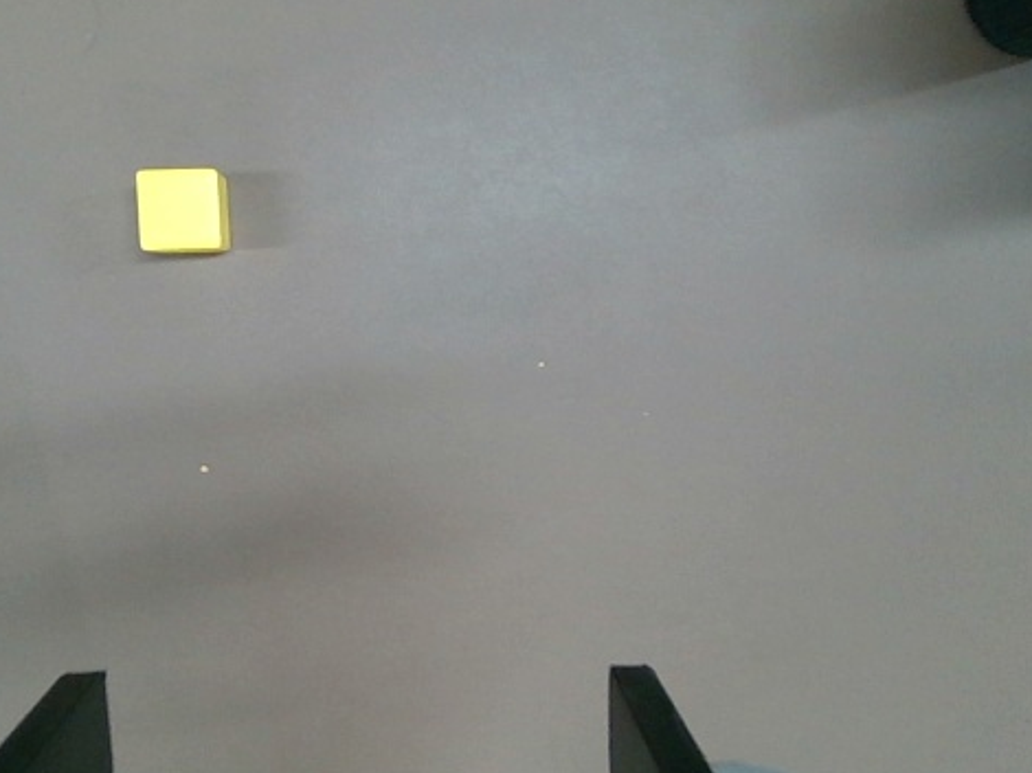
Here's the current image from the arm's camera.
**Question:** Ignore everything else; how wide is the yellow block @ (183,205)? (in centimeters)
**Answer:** The yellow block @ (183,205): about 5.4 centimeters.

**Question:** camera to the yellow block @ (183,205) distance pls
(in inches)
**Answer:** Estimated at 20.6 inches.

